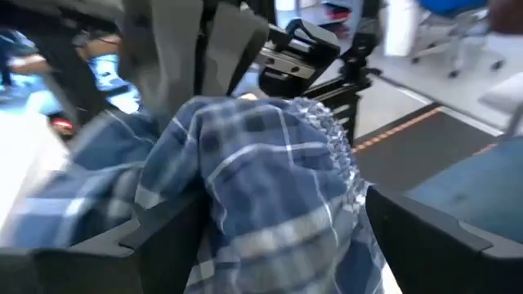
### If I'm the end effector, what's the offset to the blue-white plaid cotton shirt near x=261, y=188 from my fingertips (centimeters)? Tell me briefly.
Head 1.1 centimetres to the left, 1.4 centimetres up and 1.9 centimetres back.

